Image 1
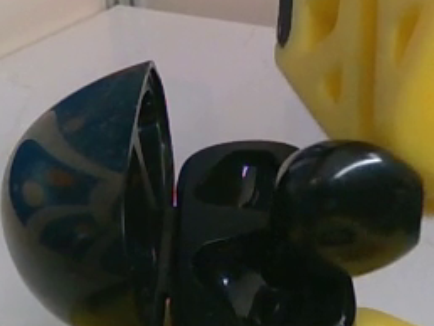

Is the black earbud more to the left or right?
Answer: right
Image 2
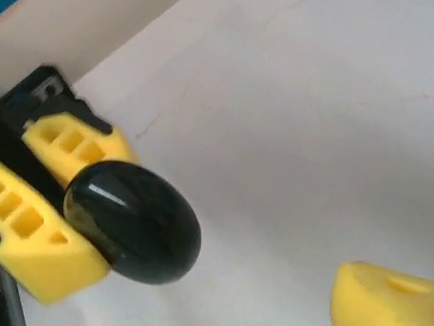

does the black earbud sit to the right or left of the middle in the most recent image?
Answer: left
